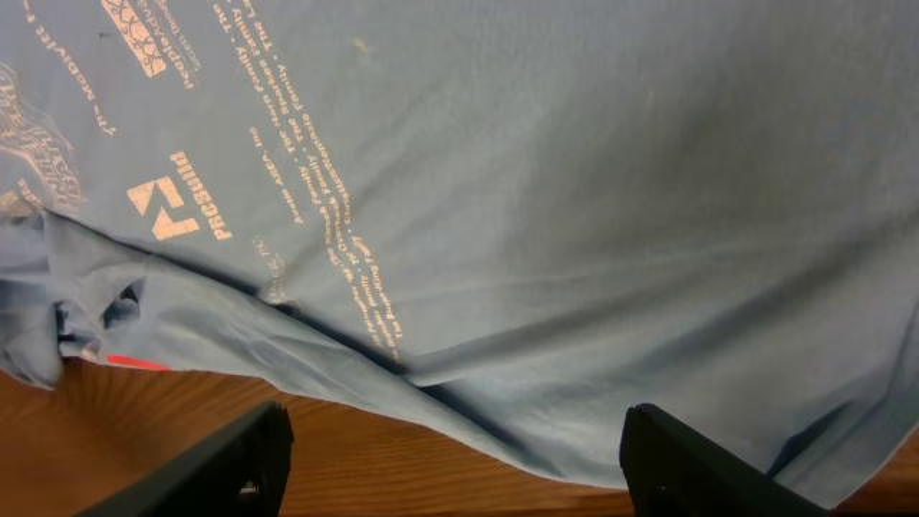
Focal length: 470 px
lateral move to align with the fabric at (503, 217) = Right by 2 centimetres.
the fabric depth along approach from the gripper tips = 14 centimetres.
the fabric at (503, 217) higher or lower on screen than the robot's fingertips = Higher.
